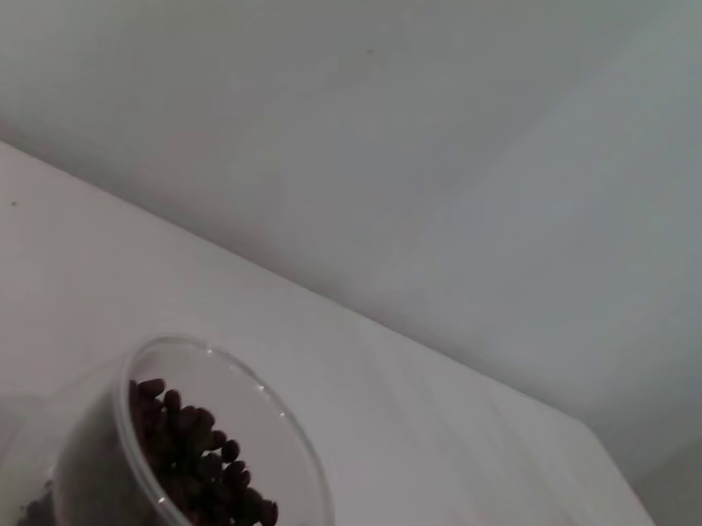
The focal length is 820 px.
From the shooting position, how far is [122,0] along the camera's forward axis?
1.332ft

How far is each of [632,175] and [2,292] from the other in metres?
0.501

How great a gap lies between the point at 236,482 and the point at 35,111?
0.248m

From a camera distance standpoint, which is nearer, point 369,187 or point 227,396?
point 227,396

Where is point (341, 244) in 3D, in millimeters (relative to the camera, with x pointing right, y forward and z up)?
(-7, 599, 14)

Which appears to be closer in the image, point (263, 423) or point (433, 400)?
point (263, 423)

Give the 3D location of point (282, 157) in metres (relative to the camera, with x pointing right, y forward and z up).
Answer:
(-0.043, 0.518, 0.067)

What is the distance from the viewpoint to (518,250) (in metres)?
0.688

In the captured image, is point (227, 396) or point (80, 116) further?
point (80, 116)

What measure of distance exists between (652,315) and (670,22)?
36.7 cm

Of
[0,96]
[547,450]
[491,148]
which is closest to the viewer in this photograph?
[0,96]

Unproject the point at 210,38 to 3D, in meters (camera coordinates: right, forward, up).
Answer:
(-0.075, 0.440, 0.120)

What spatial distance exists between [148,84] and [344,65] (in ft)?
0.377

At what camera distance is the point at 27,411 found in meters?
0.312

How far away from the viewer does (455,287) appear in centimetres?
69.3

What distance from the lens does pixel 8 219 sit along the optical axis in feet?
1.271

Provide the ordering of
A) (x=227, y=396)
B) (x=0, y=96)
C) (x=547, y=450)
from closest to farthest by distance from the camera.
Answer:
(x=227, y=396) < (x=0, y=96) < (x=547, y=450)

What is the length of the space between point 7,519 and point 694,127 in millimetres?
576

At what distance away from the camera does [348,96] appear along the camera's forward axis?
0.504 m

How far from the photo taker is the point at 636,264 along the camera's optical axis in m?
0.769

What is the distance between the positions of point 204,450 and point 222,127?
24.7cm

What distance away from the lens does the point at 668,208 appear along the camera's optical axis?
72.5 cm

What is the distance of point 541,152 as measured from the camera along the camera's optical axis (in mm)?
611
